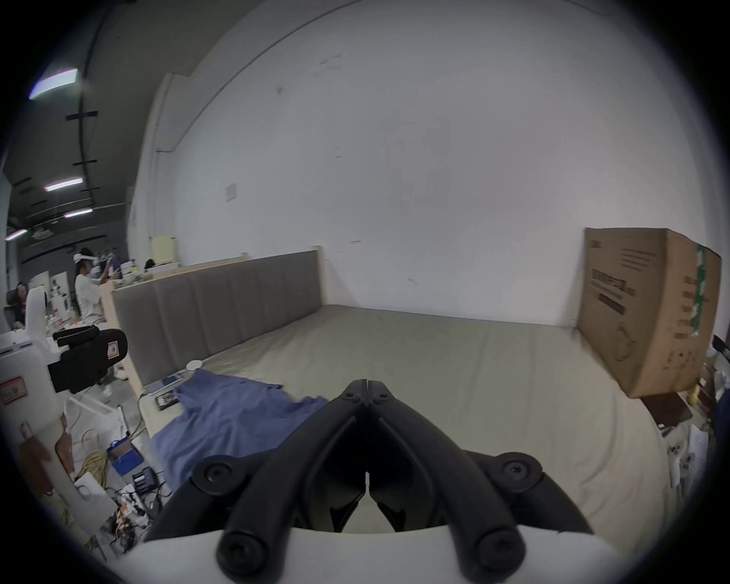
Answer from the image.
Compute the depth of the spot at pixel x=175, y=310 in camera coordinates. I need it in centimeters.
roughly 57.7 cm
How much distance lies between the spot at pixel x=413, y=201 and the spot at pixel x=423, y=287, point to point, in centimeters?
roughly 44.8 cm
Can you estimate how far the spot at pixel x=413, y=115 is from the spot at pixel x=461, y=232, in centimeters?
roughly 68.1 cm
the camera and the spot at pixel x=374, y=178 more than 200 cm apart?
no
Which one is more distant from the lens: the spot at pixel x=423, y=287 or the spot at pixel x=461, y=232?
the spot at pixel x=423, y=287
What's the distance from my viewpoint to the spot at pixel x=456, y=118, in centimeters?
roughly 78.4 cm
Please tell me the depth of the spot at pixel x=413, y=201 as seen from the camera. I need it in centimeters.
roughly 102.0 cm
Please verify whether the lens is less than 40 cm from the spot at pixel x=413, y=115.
no
